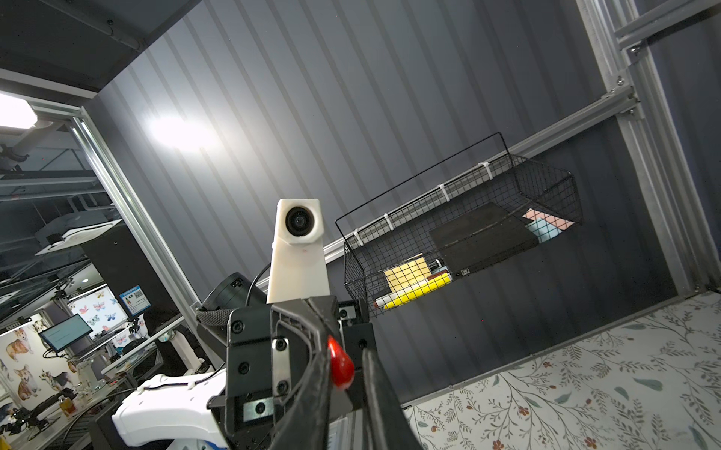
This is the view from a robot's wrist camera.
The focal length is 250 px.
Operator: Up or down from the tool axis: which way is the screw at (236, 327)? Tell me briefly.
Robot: The gripper should go down.
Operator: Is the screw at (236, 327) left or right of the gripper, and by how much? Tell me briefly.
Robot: From here, 2.7 inches to the left.
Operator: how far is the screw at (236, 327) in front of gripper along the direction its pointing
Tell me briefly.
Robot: Close to 1.7 inches.
